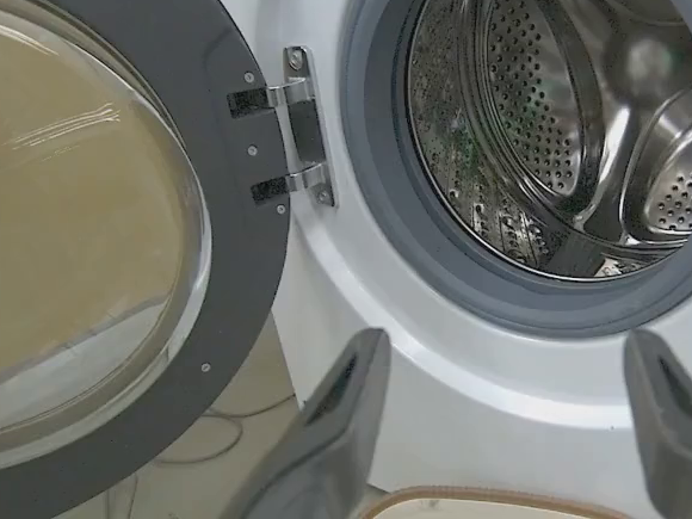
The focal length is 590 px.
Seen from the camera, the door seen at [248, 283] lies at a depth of 0.546 m.
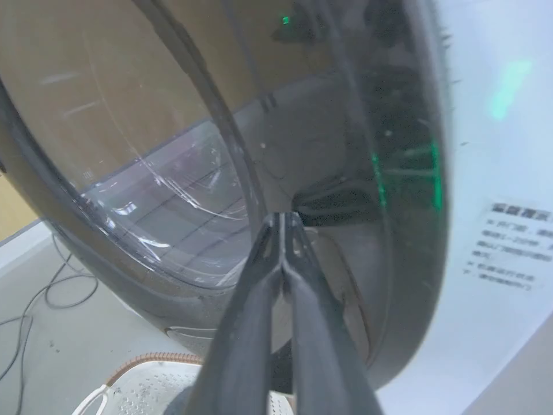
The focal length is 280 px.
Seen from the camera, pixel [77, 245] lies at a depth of 0.352 m.
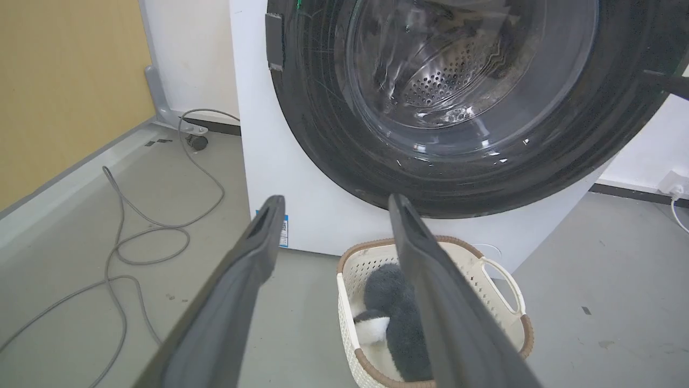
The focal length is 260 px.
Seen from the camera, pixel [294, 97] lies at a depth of 0.360 m.
